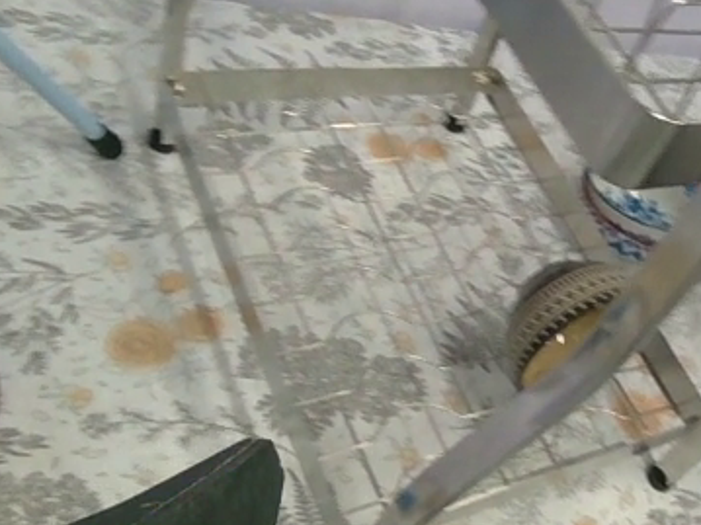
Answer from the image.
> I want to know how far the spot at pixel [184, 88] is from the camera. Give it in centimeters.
~64.6 centimeters
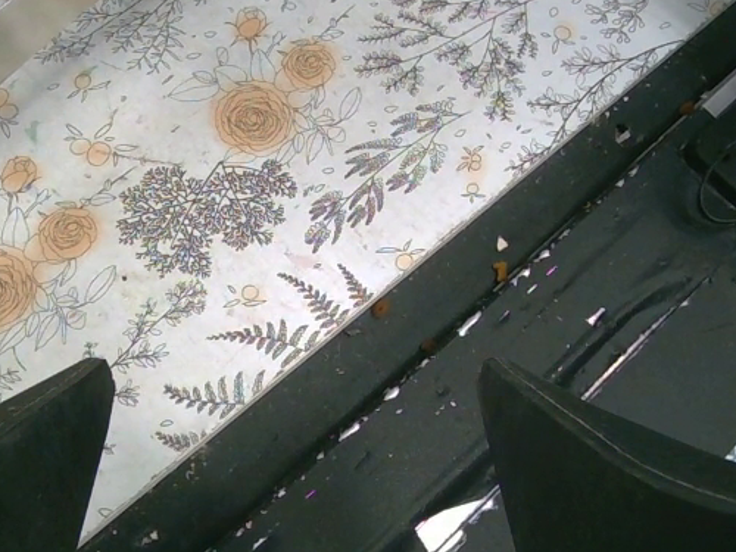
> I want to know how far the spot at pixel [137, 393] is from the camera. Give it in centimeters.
~26.5 centimeters
